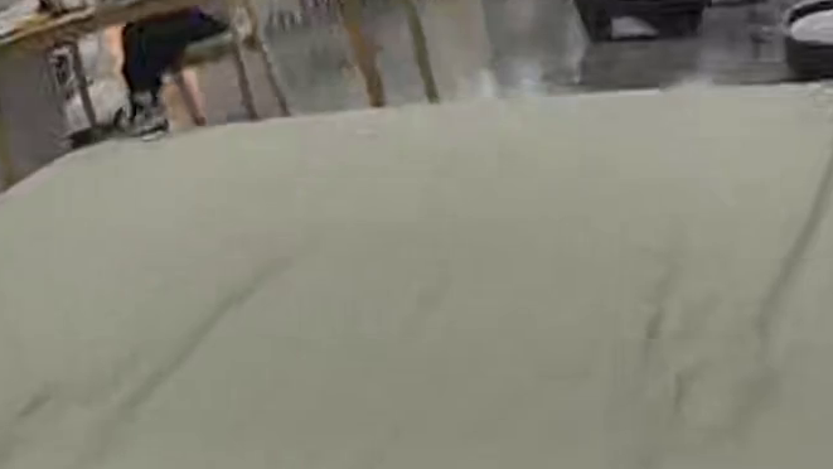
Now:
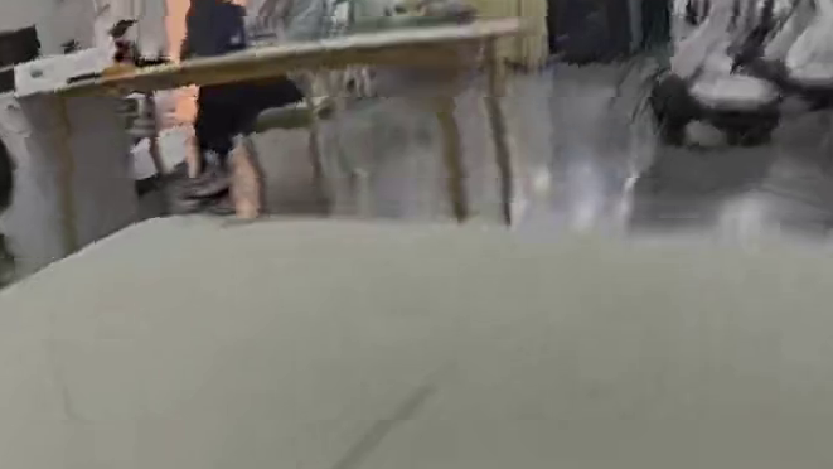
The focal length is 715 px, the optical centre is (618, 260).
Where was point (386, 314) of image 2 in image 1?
[279, 190]
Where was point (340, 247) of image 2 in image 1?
[246, 145]
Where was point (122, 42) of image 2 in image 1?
out of view
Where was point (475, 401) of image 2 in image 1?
[348, 245]
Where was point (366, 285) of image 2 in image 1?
[264, 171]
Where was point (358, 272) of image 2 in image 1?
[259, 162]
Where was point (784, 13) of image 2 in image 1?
out of view
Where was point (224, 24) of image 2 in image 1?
out of view
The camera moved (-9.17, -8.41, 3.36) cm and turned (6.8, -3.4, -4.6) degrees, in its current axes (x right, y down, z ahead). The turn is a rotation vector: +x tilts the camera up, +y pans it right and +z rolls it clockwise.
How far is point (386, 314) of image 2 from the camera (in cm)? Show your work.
Same point in image 1: (279, 190)
Lens distortion: too large to triangulate
Estimated depth ≈ 82.7 cm
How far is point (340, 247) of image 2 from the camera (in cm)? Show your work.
Same point in image 1: (246, 145)
Lens distortion: too large to triangulate
Estimated depth ≈ 107.4 cm
